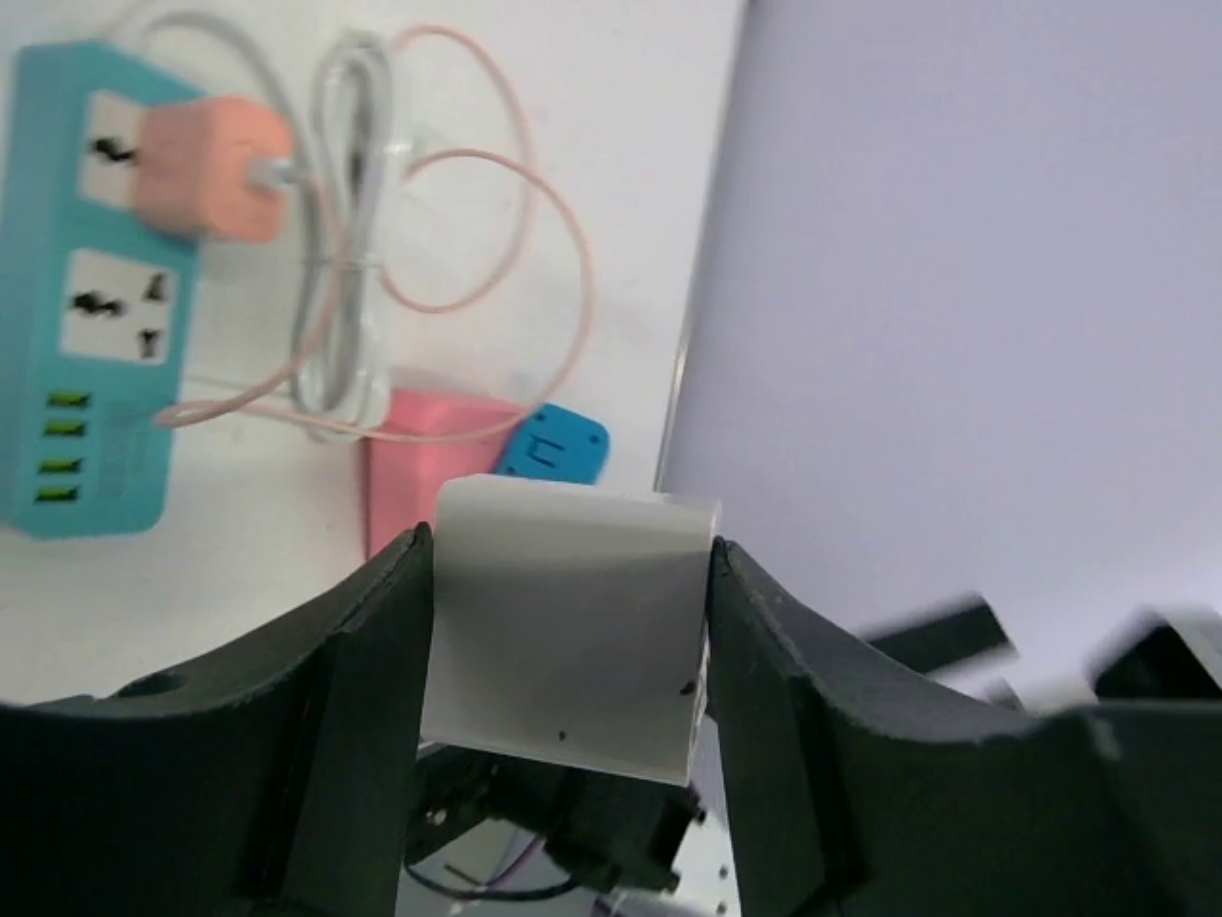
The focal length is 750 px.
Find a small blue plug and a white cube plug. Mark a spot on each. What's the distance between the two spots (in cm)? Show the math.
Small blue plug: pixel (556, 449), depth ≈ 44.2 cm
White cube plug: pixel (568, 619), depth ≈ 14.0 cm
Difference across the image ≈ 4.4 cm
Depth difference = 44.2 - 14.0 = 30.2 cm
Straight-line distance = sqrt(difference across the image^2 + depth difference^2) = sqrt(4.4^2 + 30.2^2) = 30.5 cm
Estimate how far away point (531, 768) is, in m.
0.528
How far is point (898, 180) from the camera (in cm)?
72.0
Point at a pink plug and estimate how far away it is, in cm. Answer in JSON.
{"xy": [212, 170], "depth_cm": 22.3}
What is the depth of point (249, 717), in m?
0.067
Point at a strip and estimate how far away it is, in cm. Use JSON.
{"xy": [86, 287], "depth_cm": 23.7}
